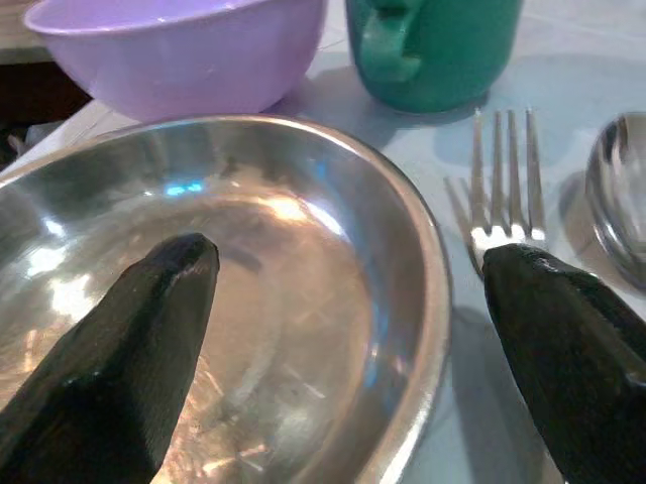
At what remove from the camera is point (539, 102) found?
0.186 meters

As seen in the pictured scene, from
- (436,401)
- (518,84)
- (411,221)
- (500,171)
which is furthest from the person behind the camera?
(518,84)

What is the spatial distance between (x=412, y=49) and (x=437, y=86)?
2.1cm

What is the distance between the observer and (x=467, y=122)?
0.186m

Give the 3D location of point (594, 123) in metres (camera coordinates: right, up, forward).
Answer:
(0.112, 0.047, 0.168)

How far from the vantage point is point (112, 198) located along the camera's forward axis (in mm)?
174

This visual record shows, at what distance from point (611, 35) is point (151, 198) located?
253 millimetres

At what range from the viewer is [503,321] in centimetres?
8.9

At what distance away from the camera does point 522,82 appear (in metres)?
0.200

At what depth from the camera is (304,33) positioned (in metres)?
0.175

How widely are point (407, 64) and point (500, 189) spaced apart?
0.061 metres

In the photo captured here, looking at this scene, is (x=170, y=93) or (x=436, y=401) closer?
(x=436, y=401)

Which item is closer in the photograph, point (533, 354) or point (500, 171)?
point (533, 354)

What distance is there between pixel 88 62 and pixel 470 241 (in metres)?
0.157

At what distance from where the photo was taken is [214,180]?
175 mm

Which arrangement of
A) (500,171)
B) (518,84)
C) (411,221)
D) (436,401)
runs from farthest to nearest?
(518,84)
(500,171)
(411,221)
(436,401)

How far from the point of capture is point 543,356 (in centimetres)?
7.3

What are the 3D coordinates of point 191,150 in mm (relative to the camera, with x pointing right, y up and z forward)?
(-55, 36, 168)

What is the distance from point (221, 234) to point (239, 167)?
2.9 cm

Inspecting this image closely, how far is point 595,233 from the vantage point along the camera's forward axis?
127mm

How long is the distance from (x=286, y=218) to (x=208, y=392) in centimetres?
7.0

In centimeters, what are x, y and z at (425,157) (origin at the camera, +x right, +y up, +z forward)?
(4.3, 3.3, 17.2)

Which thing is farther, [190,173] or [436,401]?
[190,173]
